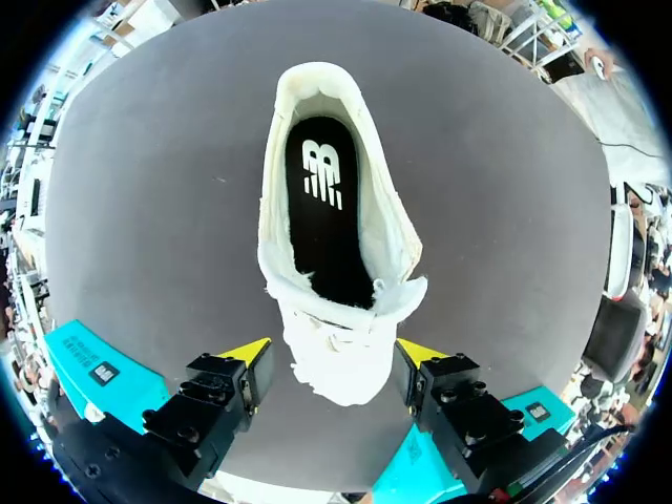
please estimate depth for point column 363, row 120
113 millimeters
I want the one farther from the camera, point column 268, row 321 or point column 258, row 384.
point column 268, row 321
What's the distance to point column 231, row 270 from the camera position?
220 millimeters
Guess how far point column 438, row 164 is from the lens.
206 millimeters
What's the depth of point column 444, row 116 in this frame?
197 millimeters
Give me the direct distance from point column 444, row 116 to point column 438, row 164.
67 millimeters
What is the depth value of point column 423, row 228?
216 millimeters
